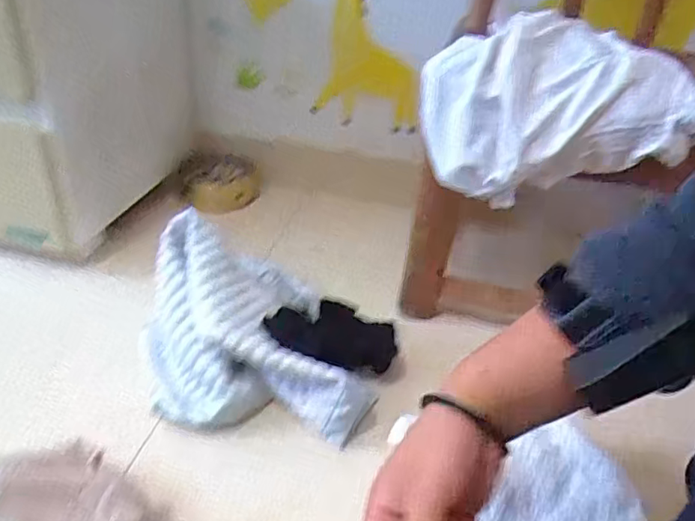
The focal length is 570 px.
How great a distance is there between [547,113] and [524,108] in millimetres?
26

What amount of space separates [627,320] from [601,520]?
26.7 cm

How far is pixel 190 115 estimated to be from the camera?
3.654ft

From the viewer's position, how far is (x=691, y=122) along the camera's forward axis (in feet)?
1.84

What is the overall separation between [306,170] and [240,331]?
64.4cm

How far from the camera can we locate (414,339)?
776mm

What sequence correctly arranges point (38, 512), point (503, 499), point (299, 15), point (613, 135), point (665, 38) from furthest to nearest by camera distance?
point (665, 38), point (299, 15), point (613, 135), point (503, 499), point (38, 512)

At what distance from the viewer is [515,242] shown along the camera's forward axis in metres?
0.95

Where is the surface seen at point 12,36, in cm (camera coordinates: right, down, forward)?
(-39.7, -26.6, 67.7)

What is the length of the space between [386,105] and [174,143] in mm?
429

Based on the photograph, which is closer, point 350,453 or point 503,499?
point 503,499

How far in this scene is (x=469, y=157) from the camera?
0.61 meters

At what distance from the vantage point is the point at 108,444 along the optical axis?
0.80 meters

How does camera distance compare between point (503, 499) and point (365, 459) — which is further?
point (365, 459)

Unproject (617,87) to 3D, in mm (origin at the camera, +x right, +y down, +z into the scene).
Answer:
(270, -173, 570)

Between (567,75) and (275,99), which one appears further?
(275,99)

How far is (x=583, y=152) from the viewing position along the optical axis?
0.59m

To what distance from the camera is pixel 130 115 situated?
1089 mm

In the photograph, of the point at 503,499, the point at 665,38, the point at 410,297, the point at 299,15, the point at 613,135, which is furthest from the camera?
the point at 665,38

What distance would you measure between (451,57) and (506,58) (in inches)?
2.30

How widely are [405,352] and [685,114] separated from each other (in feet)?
1.36

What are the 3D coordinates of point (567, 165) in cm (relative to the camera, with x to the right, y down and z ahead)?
(23.4, -10.1, 60.7)

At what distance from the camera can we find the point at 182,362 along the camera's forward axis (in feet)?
2.16
